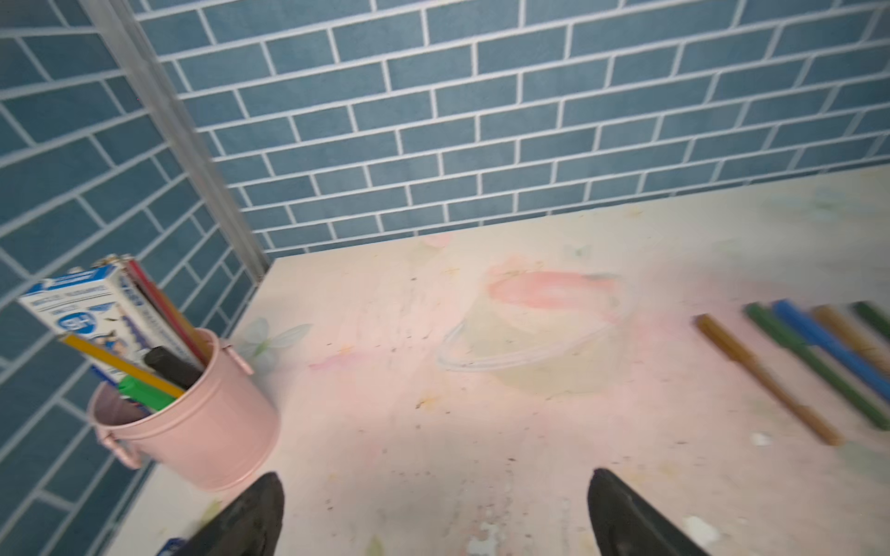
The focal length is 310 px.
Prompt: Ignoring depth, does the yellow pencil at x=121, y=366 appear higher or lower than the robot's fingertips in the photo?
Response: higher

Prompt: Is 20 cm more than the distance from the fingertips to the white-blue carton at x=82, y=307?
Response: no

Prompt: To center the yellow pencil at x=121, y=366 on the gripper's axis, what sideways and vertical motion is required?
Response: 22.1 cm left, 5.0 cm down

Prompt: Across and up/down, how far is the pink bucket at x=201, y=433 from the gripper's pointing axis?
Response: 19.1 cm left, 11.9 cm down

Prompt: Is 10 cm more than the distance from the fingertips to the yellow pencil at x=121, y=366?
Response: no

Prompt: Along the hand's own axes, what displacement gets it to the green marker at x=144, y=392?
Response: 21.5 cm left, 7.4 cm down, 11.4 cm forward

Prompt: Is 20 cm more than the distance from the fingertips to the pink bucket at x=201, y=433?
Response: no

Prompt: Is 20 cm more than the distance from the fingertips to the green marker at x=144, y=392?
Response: no

